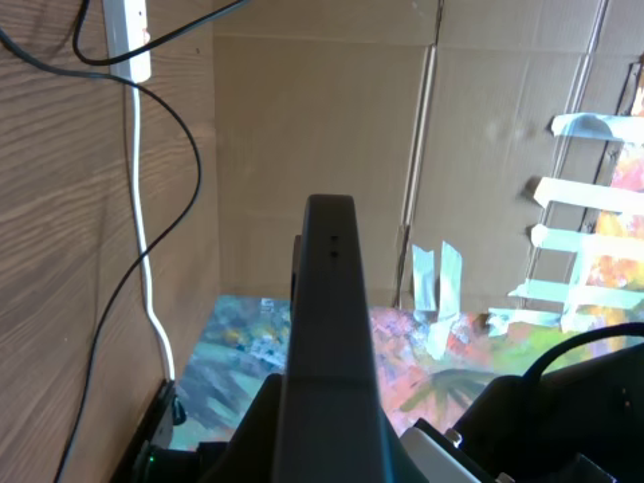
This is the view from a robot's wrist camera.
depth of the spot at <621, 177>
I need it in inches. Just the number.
38.3
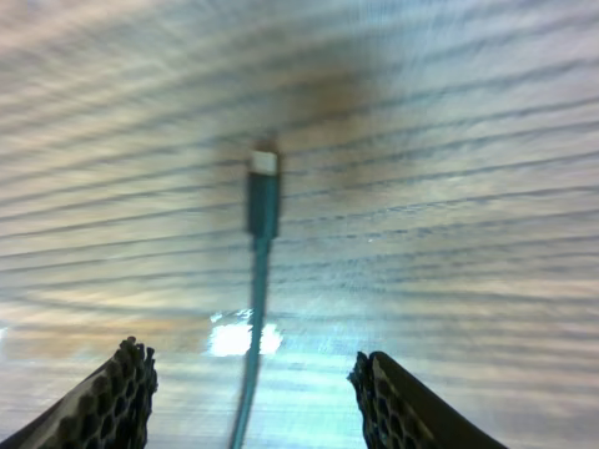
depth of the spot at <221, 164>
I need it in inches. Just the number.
5.1
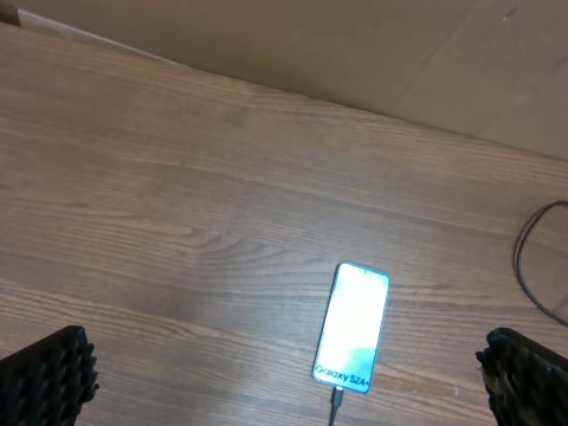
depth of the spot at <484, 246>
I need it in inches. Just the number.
22.9
